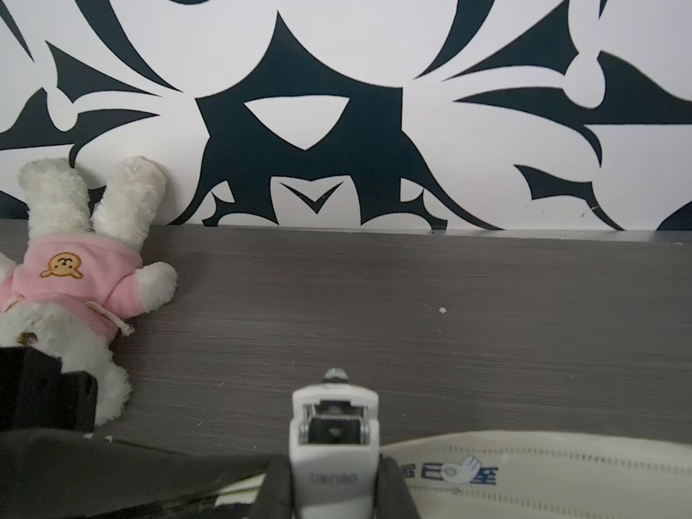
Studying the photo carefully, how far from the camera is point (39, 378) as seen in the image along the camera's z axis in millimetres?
134

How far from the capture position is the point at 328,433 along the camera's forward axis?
3.59 inches

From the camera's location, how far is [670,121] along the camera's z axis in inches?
14.29

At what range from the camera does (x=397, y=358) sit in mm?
401

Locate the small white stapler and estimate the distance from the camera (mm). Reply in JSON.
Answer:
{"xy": [333, 481], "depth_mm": 85}

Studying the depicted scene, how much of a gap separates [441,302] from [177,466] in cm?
35.9

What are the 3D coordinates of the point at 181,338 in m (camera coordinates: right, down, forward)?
(-0.198, 0.089, 0.443)

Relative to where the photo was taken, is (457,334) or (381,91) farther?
(457,334)

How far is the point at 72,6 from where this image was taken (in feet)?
1.167

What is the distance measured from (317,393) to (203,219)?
1.679 ft

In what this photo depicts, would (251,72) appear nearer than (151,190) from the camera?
Yes

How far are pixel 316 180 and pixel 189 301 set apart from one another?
0.217 m

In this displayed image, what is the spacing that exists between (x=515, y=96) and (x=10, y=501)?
42.6 centimetres

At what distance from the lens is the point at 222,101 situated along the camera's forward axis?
41.3 centimetres

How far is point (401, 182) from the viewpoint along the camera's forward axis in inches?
18.28

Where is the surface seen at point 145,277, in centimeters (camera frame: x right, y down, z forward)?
(-23.0, 2.0, 42.3)

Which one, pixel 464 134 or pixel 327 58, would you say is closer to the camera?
pixel 327 58

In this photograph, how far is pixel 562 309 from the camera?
0.414m
